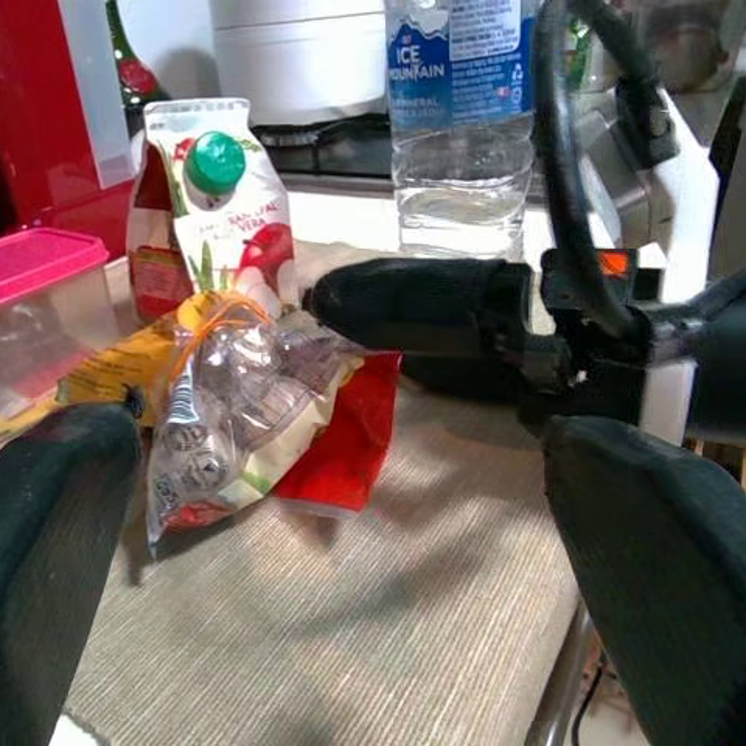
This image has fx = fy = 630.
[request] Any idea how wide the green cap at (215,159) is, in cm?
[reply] About 2.6 centimeters, judging by the image.
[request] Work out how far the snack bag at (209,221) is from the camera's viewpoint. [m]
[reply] About 0.297 meters.
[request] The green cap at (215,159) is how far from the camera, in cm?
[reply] Around 29.3 centimeters.
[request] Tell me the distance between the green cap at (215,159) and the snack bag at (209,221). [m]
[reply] It's about 0.029 meters.
